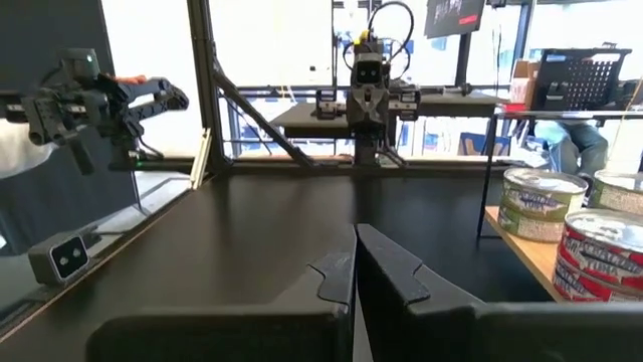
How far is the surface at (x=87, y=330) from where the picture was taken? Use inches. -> The camera sees the surface at (x=87, y=330) at a depth of 12.6 inches.
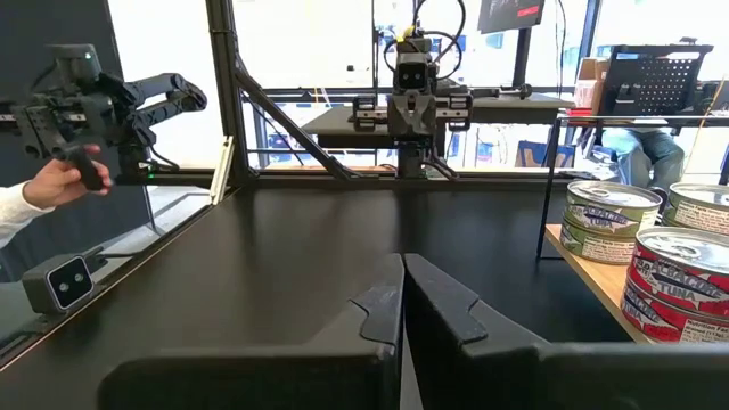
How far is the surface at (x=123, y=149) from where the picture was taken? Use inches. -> The camera sees the surface at (x=123, y=149) at a depth of 30.6 inches.
